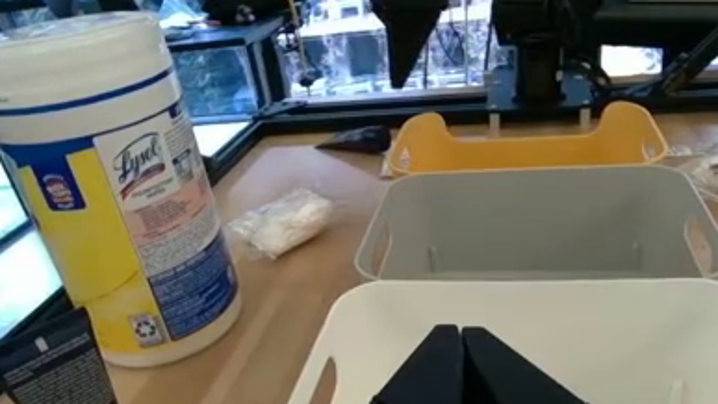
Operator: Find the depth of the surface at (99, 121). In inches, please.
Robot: 13.3 inches
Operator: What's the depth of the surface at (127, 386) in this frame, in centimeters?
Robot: 39.2 centimeters
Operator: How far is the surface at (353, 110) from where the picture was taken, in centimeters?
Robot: 84.1 centimeters
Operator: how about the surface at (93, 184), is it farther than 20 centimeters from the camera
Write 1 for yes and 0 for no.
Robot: 1
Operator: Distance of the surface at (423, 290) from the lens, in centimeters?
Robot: 29.0 centimeters
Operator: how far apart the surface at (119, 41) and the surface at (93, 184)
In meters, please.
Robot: 0.079 meters
